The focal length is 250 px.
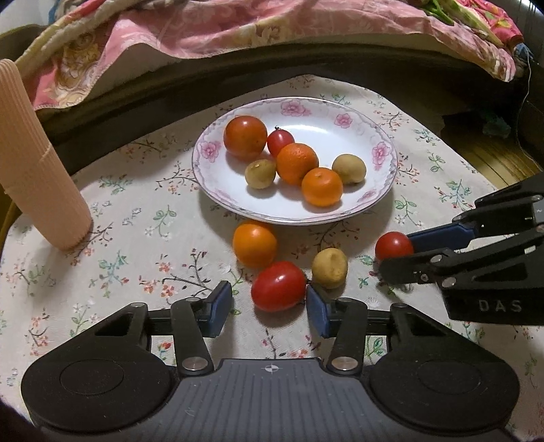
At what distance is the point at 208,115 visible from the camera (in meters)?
0.289

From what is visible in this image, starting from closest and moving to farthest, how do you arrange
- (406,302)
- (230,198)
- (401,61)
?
1. (406,302)
2. (230,198)
3. (401,61)

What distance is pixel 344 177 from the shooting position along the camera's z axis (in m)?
0.205

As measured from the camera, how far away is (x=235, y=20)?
22.5cm

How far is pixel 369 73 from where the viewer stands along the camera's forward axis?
0.351 m

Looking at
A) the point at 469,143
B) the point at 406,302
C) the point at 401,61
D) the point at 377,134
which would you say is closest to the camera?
the point at 406,302

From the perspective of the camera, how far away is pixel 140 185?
24.2 centimetres

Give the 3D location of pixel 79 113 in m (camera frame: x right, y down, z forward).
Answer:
(-0.241, -0.146, 0.224)

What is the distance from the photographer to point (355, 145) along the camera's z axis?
241 mm

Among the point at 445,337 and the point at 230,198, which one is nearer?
the point at 445,337

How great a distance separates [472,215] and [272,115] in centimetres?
22.6

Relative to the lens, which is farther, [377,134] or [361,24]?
[361,24]

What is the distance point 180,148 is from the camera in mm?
274

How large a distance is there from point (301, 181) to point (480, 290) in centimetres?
15.2

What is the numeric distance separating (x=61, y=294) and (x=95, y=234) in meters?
0.070

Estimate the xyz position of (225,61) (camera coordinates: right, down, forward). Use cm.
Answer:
(-5.8, -21.2, 26.5)

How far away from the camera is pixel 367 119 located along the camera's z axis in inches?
9.20

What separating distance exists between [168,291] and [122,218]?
9.8 centimetres

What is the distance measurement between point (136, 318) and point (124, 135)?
0.887ft

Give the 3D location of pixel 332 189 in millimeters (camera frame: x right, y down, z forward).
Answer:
(46, -30, 188)

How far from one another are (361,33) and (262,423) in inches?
17.78

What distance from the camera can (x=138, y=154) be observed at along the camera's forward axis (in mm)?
271

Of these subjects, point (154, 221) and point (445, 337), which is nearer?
point (445, 337)
